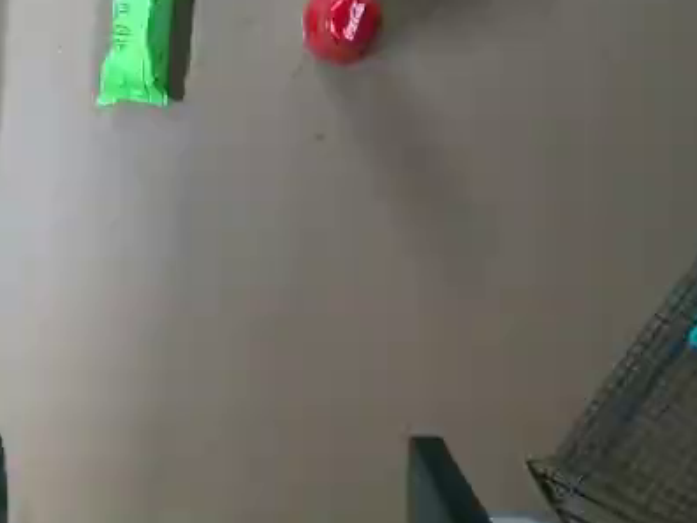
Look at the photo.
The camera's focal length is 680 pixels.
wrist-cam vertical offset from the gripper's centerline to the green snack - up 14.8 centimeters
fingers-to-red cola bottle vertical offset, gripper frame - up 12.6 centimeters
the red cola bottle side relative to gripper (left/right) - right
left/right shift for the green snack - left 7.2 centimeters
